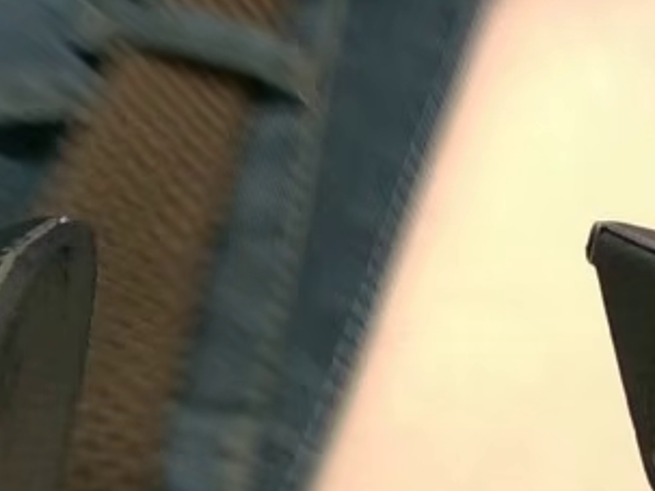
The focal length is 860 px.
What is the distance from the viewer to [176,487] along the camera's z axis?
151mm

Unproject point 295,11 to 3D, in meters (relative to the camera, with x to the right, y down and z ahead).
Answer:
(-0.008, -0.056, 0.206)

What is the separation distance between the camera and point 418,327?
18.9 cm

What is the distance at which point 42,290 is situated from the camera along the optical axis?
0.242 feet

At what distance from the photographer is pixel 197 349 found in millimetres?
161

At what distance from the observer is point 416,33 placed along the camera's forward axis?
0.22 meters

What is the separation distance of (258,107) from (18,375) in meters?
0.13

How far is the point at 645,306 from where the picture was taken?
0.285ft

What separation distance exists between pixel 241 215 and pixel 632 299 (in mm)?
101

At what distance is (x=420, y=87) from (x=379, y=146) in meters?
0.02

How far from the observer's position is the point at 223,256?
17.2cm

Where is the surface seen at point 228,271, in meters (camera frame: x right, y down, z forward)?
(-0.020, 0.005, 0.170)

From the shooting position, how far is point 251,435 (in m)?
0.16

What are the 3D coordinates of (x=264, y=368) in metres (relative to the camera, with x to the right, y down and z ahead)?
(-0.012, 0.023, 0.165)

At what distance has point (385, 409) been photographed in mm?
178
